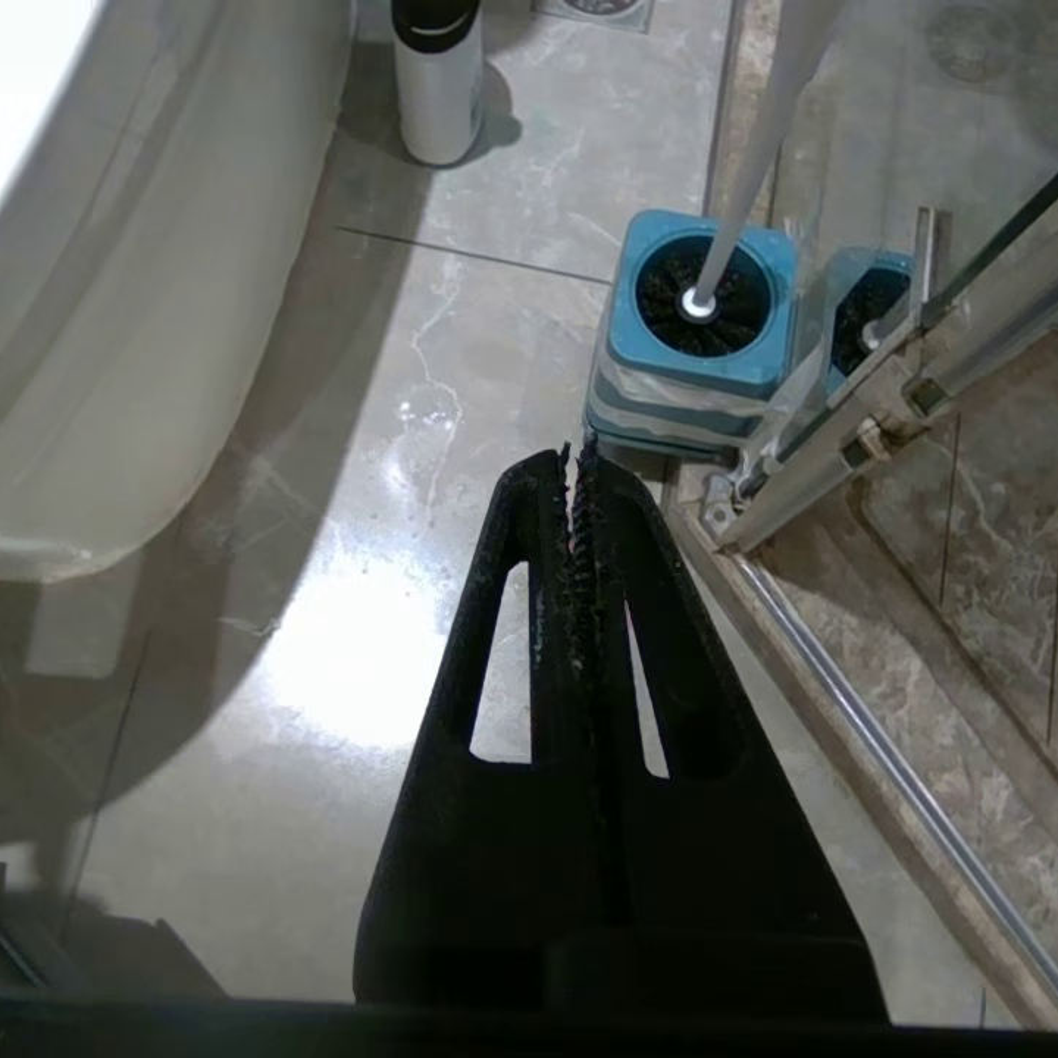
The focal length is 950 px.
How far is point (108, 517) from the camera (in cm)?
61.8
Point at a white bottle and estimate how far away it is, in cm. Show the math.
Location: (440, 100)
Endpoints: (397, 83), (481, 83)
Span in pixels = 481 - 397 = 84 px
Physical span ≈ 6.0 cm
Distance from the camera = focal length · physical span / span in pixels = 950 · 6.0 / 84 = 67.9 cm
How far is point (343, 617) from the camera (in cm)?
67.0
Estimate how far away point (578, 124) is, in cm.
76.9
